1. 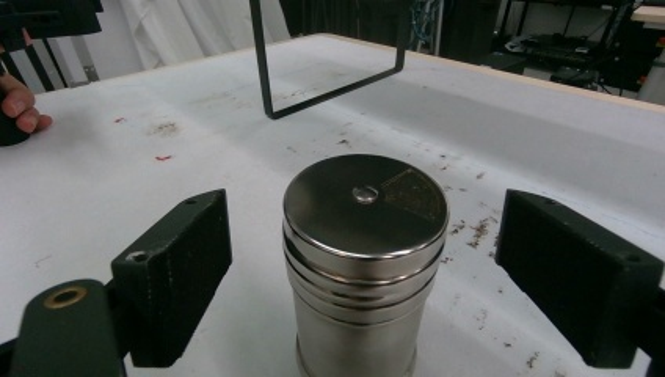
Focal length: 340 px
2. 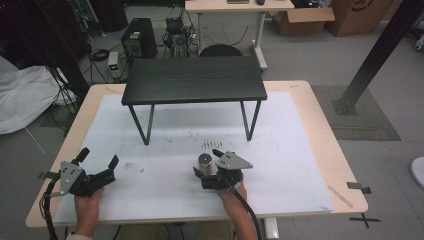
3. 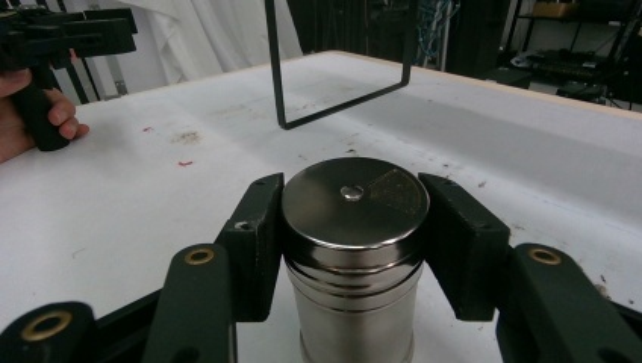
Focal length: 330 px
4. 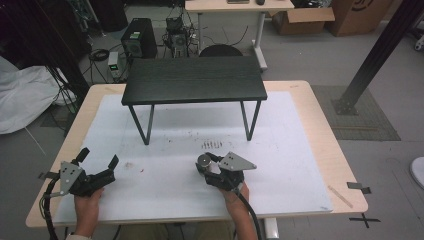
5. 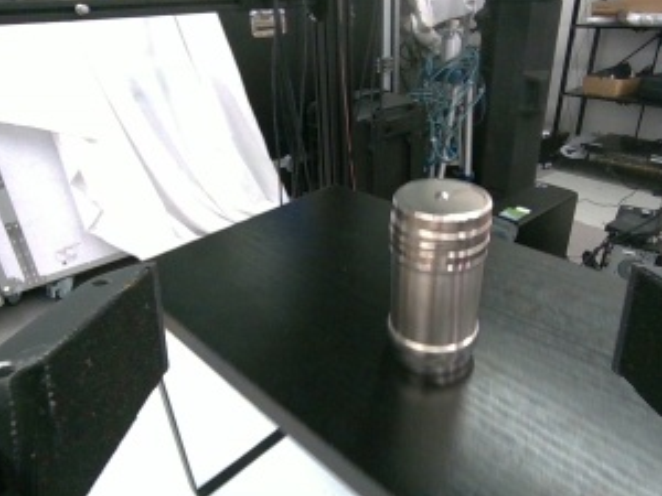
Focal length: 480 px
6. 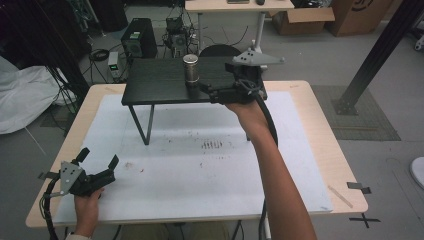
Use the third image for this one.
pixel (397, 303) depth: 7.5 centimetres.
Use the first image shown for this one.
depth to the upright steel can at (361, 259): 6.9 centimetres.
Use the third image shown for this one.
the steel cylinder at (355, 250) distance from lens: 6.4 centimetres.
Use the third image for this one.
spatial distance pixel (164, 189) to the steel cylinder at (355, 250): 21.1 centimetres.
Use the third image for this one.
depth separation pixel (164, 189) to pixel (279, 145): 5.2 centimetres.
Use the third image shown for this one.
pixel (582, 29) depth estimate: 248.8 centimetres.
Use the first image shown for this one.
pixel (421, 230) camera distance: 7.4 centimetres.
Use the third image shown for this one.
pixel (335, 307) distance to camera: 7.3 centimetres.
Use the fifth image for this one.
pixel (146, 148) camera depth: 175.3 centimetres.
